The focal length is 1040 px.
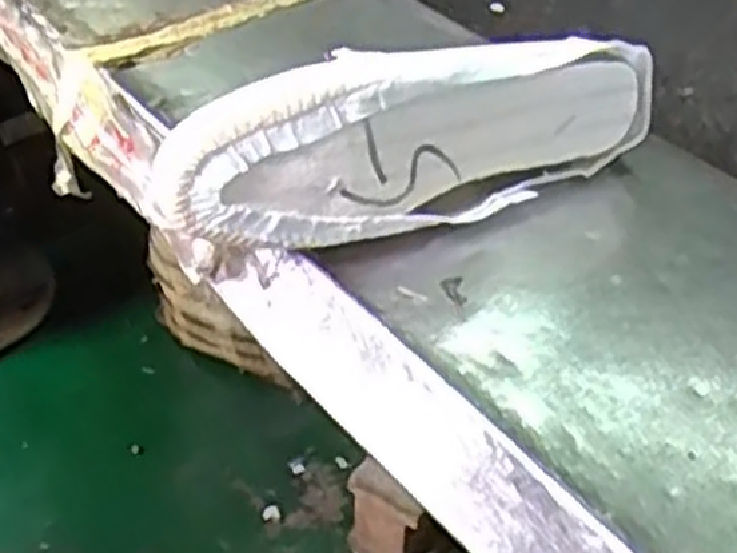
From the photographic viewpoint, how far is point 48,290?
1440mm

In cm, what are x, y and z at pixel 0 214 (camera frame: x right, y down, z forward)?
(-45.8, -7.7, 127.6)

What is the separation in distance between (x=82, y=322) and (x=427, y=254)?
1.066 metres

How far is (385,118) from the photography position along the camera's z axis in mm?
472

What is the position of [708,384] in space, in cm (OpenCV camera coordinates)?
(14.2, 4.5, 43.8)

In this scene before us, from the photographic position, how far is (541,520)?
0.396 metres

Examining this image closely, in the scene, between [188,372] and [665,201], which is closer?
[665,201]

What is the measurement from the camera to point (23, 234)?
1.320 m

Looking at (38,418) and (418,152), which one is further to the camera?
(38,418)

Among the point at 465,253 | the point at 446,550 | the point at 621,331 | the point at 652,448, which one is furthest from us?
the point at 446,550

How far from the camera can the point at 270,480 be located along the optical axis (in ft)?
4.179

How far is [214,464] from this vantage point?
1.299 metres

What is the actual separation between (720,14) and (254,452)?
77.7 cm

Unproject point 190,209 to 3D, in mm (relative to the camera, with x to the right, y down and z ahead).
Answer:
(-81, -31, 470)

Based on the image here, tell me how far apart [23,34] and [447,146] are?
14.71 inches

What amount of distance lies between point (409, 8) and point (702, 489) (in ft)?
1.415

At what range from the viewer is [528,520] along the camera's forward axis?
40.1 cm

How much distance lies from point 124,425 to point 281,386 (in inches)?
8.28

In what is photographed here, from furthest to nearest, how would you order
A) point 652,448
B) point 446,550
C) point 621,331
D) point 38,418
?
point 38,418
point 446,550
point 621,331
point 652,448

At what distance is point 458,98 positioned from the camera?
488 mm

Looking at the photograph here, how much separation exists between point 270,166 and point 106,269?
105.0cm

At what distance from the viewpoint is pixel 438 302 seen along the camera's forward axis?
1.580ft

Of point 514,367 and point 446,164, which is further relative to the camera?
point 446,164
